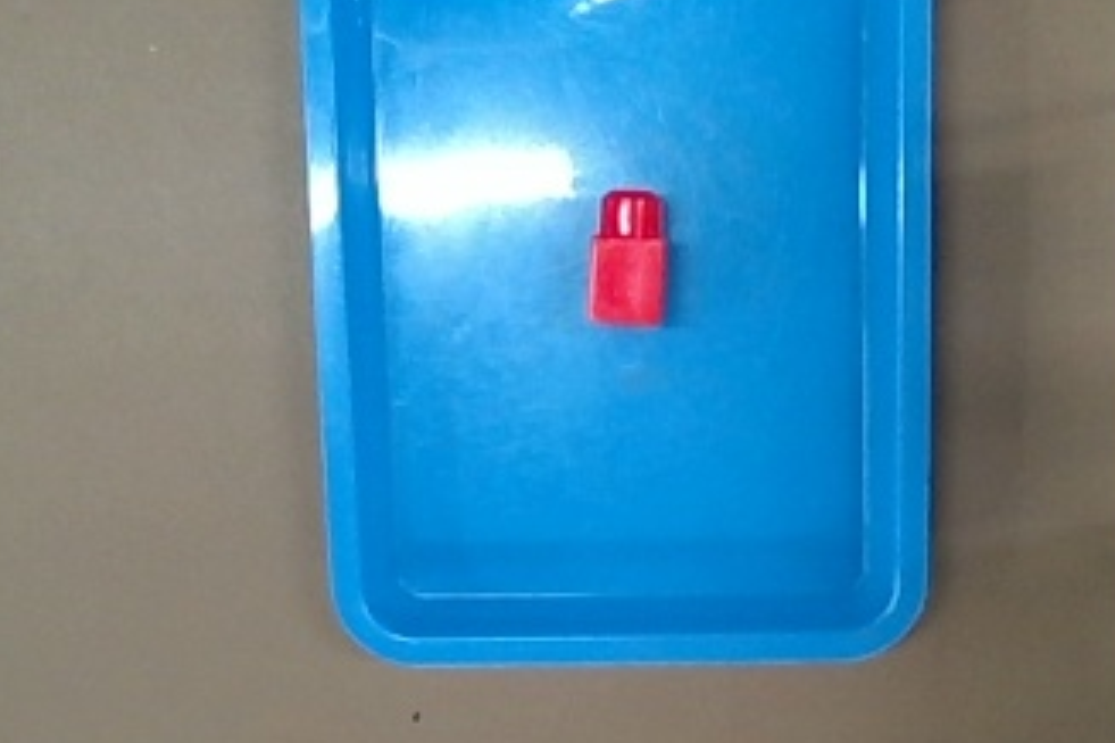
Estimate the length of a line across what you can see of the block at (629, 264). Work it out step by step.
Actual span ≈ 5.8 cm
Opposite edges: (626, 324), (635, 188)
Span in the image = √((635 − 626)² + (324 − 188)²) = 136 px
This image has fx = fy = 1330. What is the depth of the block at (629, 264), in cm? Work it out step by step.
Distance = focal length × actual span / span in the image = 1330 × 5.8 / 136 = 56.7 cm
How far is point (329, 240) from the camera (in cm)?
56.6
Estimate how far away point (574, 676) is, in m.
0.62
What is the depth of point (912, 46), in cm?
55.0
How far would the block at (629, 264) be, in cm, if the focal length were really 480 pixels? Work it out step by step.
Distance = focal length × actual span / span in the image = 480 × 5.8 / 136 = 20.5 cm
